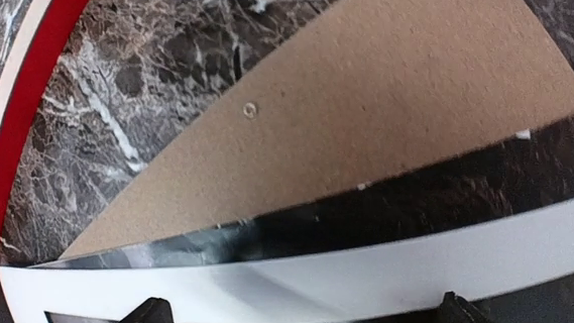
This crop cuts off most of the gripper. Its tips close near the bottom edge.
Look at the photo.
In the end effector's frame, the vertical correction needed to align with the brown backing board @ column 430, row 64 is 6.7 centimeters up.
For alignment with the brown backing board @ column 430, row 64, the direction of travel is right.
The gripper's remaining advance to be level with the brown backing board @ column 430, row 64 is 3.7 centimeters.
